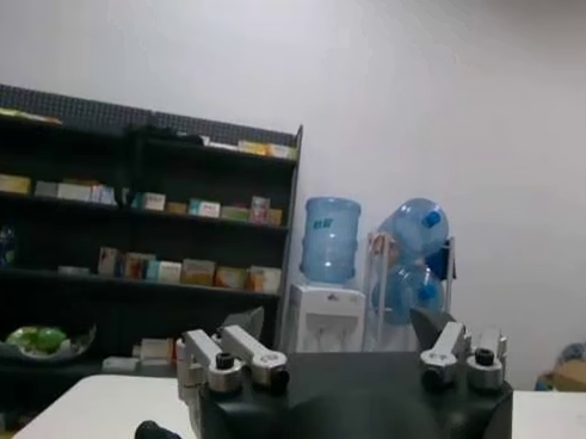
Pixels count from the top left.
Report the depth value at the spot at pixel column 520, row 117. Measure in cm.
It's about 231.5 centimeters away.
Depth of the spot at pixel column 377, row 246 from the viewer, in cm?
The depth is 188.3 centimeters.
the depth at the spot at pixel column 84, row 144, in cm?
Approximately 192.6 centimeters.
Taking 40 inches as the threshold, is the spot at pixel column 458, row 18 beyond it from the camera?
Yes
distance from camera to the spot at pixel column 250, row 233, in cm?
205.3 centimeters or so.
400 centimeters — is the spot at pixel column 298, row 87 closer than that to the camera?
Yes
